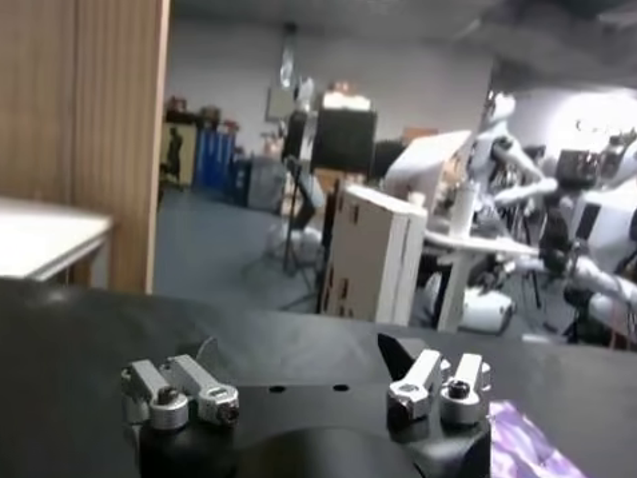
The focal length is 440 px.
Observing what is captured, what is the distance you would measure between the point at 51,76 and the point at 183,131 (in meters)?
5.667

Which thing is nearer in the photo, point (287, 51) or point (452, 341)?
point (452, 341)

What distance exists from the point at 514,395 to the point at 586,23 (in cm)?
775.0

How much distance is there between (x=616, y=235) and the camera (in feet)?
6.093

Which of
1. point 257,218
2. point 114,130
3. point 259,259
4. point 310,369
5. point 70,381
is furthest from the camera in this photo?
point 257,218

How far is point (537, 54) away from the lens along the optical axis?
6634 mm

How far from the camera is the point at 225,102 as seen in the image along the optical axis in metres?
6.588

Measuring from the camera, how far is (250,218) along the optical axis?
223.56 inches

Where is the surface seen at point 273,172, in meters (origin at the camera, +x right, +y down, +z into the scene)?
(-0.668, -0.952, 6.302)

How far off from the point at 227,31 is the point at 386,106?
2.604 metres

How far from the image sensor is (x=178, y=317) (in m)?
0.553

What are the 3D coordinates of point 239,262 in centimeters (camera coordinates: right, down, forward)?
(-66.9, 19.6, 364.7)

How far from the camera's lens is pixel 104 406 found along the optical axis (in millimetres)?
359

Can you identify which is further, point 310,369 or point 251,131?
point 251,131

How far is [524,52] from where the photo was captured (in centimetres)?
661.0

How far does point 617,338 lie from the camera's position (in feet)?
6.346

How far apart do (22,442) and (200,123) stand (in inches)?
267.67

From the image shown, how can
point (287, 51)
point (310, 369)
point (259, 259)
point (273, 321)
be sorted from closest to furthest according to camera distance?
point (310, 369) < point (273, 321) < point (259, 259) < point (287, 51)

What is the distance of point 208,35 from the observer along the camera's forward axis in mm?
6361

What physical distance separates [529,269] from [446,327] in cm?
87.5

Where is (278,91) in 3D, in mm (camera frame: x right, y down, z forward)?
(-621, -2237, 6627)

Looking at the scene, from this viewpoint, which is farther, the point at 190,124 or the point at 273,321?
the point at 190,124

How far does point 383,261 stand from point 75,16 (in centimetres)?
117.2
